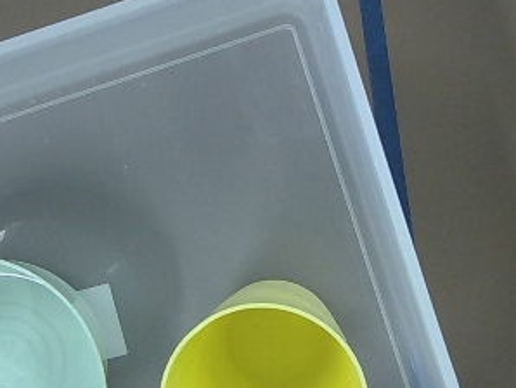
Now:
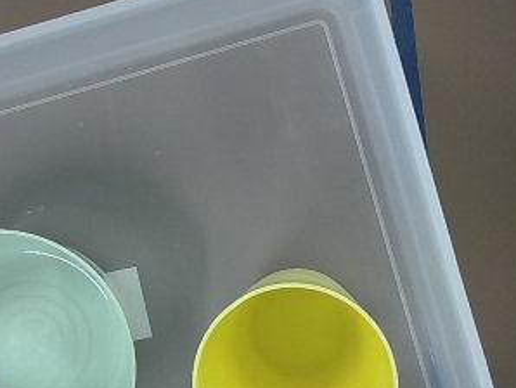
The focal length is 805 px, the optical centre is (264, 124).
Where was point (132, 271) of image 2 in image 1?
[104, 287]
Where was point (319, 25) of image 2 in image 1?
[287, 29]
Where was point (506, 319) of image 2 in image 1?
[489, 324]
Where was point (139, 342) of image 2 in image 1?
[114, 360]
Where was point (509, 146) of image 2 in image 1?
[487, 147]
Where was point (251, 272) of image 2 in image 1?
[227, 285]
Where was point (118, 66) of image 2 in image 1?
[83, 79]
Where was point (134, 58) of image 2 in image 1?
[99, 70]
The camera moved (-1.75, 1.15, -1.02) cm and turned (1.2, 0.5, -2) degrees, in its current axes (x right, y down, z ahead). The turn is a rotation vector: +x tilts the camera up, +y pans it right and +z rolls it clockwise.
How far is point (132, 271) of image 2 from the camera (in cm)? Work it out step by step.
Same point in image 1: (104, 287)
Lens distortion: small
Without the rotation = (104, 287) rotated by (-1.2, -0.5, 2) degrees = (90, 299)
Shift in x = 90 - 132 = -42 px
Pixels from centre = 90 - 264 = -174 px
Depth = (focal length × move right - pixels from centre × move ahead) / shift = (805 × (-1.75) - (-174) × (-1.02)) / (-42) = (-1408.75 - 177.48) / (-42) = -1586.23 / (-42) = 37.8 cm
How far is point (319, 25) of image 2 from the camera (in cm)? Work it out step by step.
Same point in image 1: (287, 29)
Lens distortion: small
Without the rotation = (287, 29) rotated by (-1.2, -0.5, 2) degrees = (283, 47)
Shift in x = 283 - 319 = -36 px
Pixels from centre = 283 - 264 = 19 px
Depth = (focal length × move right - pixels from centre × move ahead) / shift = (805 × (-1.75) - 19 × (-1.02)) / (-36) = (-1408.75 - (-19.38)) / (-36) = -1389.37 / (-36) = 38.6 cm
